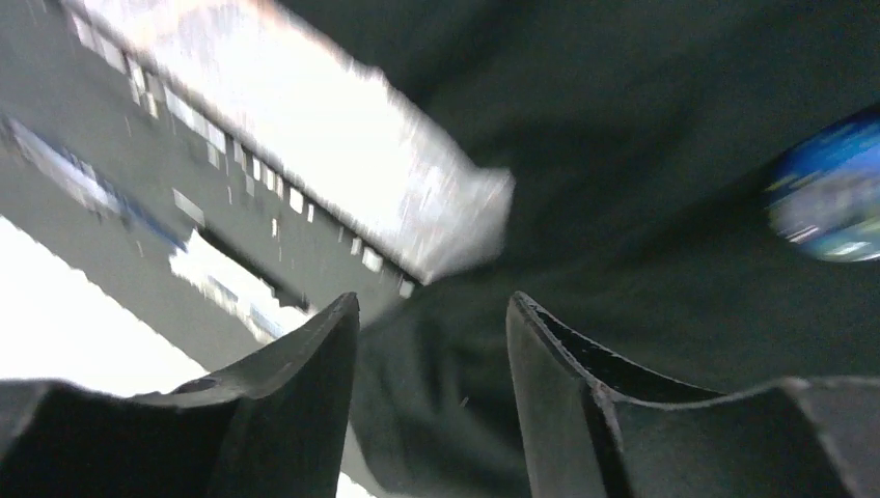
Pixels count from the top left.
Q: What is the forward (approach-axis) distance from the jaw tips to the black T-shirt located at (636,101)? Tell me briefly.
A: About 5.2 cm.
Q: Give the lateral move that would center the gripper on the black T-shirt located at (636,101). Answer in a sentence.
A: It comes to 6.8 cm to the right.
